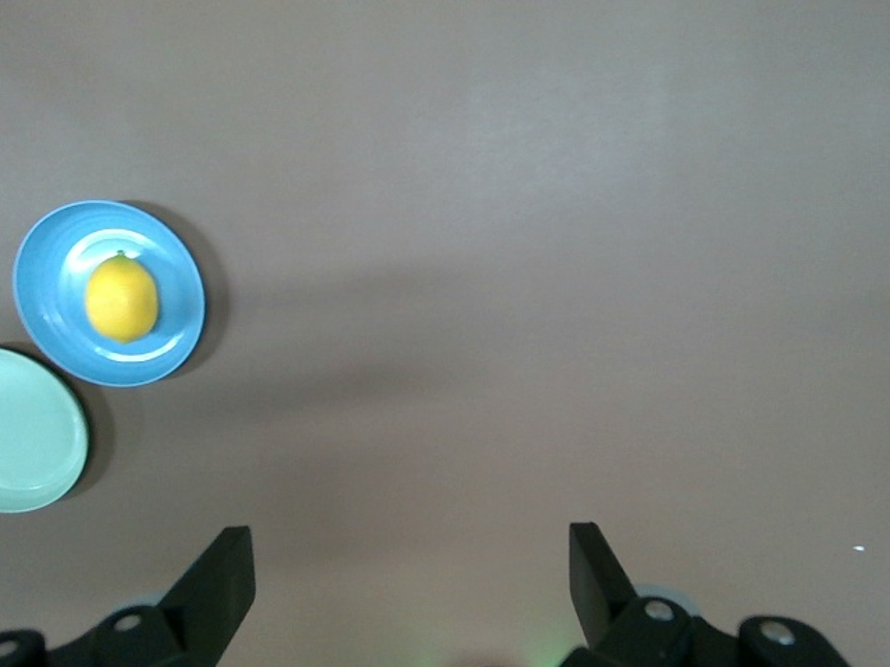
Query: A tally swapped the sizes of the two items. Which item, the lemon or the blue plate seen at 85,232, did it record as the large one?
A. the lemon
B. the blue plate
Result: A
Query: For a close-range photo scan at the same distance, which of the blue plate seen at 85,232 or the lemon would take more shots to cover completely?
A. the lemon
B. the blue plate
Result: B
